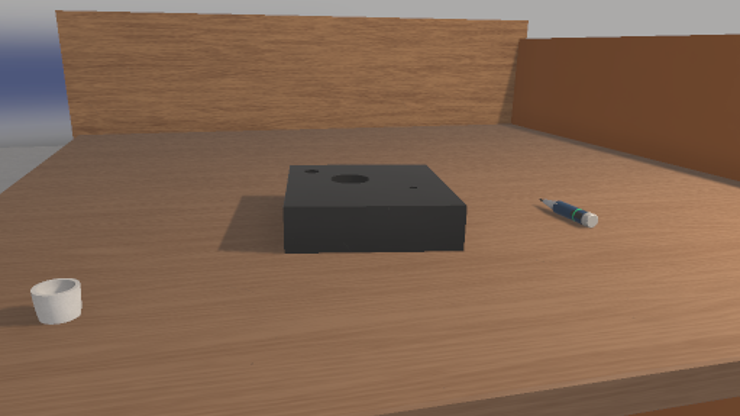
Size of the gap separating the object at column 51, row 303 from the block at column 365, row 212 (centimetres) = 17.5
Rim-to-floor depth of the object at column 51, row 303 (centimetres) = 1.8
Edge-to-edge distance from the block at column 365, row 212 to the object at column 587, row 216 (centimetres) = 13.2
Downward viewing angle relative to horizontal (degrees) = 16
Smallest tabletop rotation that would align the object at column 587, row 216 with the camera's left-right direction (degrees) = 71
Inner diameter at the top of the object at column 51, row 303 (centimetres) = 2.5
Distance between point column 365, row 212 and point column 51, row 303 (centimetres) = 25.8
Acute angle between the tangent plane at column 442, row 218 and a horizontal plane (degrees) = 90
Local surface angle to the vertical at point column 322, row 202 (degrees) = 88
